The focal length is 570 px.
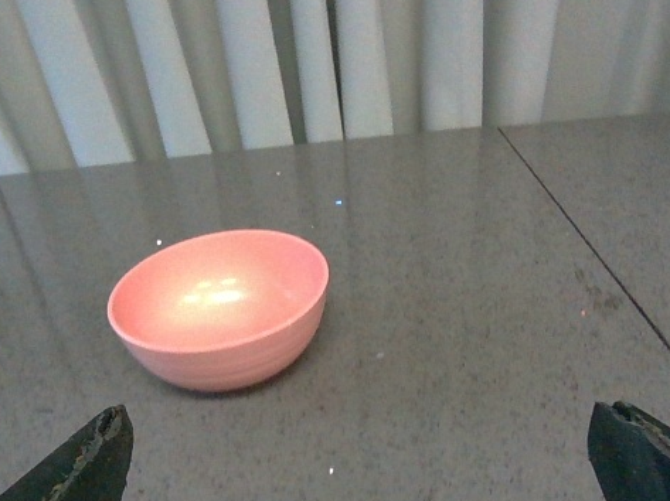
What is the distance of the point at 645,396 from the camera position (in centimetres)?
30.6

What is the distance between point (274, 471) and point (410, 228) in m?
0.275

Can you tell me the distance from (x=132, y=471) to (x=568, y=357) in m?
0.256

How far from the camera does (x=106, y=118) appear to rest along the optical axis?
70.7 centimetres

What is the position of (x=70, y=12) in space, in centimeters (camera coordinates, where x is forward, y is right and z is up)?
(64.2, -30.3, 27.3)

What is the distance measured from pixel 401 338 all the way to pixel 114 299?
18.2 centimetres

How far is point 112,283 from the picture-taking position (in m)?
0.460

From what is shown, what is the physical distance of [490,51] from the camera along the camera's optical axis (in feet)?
2.310

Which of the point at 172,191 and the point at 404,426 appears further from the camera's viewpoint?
the point at 172,191

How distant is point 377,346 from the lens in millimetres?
360

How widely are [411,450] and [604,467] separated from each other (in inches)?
7.84

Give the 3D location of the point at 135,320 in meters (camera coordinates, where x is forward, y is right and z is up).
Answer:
(0.349, -0.127, -0.044)

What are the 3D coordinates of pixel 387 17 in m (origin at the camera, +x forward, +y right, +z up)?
(0.669, 0.059, 0.266)

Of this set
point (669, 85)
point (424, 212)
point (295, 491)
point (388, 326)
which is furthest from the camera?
point (669, 85)

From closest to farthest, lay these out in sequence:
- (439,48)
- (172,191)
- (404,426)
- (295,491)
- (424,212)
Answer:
(295,491) → (404,426) → (424,212) → (172,191) → (439,48)

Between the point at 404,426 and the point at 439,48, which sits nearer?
the point at 404,426

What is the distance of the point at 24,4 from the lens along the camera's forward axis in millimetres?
643

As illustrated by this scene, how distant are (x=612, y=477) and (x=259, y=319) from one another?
0.312 metres

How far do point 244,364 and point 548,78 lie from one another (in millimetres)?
587

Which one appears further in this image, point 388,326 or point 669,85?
point 669,85

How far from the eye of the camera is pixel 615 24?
694 mm

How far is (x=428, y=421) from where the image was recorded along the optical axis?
300 mm

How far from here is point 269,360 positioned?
11.96 inches
